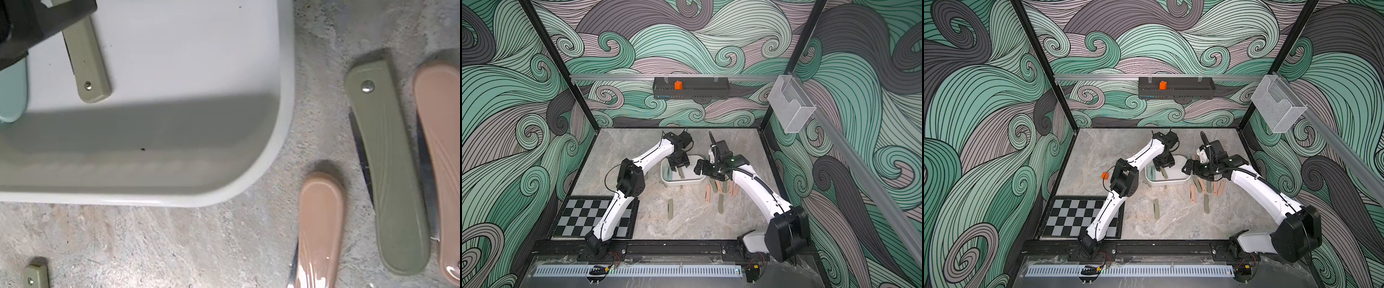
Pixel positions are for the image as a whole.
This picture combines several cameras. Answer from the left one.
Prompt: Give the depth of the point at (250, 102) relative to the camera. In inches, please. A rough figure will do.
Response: About 9in.

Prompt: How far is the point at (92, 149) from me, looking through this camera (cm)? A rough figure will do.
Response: Depth: 26cm.

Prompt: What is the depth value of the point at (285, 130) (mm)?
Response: Approximately 172mm.

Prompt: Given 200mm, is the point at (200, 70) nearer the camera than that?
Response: nope

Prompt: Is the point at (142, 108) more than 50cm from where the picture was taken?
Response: nope

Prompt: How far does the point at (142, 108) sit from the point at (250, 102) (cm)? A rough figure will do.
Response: Somewhere around 7cm.

